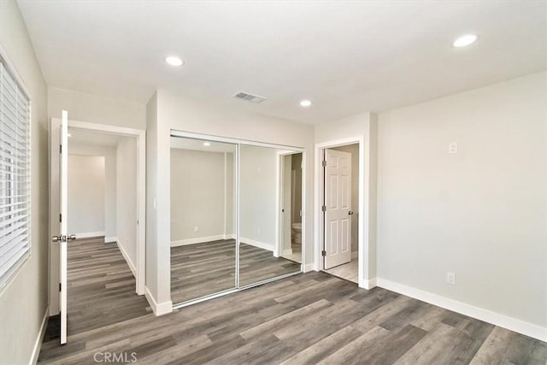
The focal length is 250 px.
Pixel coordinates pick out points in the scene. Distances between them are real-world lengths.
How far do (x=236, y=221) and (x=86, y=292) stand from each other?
218cm

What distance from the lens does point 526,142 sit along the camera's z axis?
248cm

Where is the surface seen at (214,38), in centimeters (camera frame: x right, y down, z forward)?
(-43, -106, 185)

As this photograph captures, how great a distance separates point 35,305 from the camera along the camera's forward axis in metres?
2.09

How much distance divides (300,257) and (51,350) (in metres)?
3.38

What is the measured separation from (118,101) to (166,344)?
2785 millimetres

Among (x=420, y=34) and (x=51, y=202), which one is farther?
(x=51, y=202)

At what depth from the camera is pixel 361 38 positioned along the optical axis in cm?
182

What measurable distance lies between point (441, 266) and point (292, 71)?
288 centimetres

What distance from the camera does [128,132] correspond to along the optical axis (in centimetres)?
317

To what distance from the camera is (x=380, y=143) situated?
3.69 m

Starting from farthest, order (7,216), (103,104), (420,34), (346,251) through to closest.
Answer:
(346,251) > (103,104) > (420,34) > (7,216)

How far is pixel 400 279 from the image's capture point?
3.46 metres

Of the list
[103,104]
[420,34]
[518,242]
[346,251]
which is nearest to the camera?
[420,34]

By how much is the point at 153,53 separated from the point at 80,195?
6.91 metres

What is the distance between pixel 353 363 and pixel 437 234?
1.92m

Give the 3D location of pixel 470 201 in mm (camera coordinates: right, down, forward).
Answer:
(2223, 212, 2824)

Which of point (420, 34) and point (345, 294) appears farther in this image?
point (345, 294)

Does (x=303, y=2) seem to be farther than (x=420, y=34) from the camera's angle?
No

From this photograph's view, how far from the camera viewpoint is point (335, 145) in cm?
407

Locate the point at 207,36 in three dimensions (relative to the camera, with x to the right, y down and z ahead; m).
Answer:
(-0.48, -1.06, 1.82)

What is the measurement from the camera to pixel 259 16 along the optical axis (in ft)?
5.26

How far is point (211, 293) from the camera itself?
3.33 m
